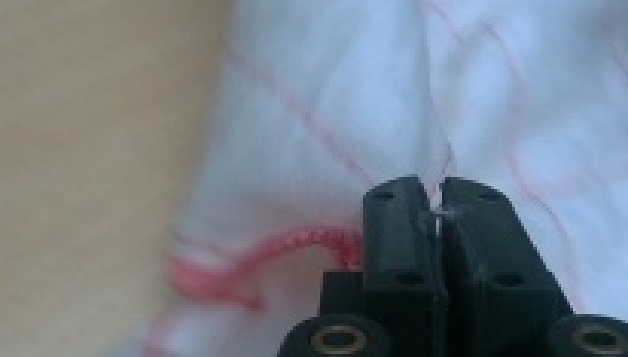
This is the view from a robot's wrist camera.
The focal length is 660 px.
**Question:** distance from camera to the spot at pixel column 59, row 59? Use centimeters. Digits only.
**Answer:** 19.3

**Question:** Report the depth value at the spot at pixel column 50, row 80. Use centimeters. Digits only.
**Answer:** 18.8

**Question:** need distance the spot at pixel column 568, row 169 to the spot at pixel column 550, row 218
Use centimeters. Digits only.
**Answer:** 1.7

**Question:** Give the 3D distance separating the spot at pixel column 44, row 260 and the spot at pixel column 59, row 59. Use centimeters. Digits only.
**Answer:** 6.4

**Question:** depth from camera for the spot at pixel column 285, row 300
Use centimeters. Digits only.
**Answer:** 13.5

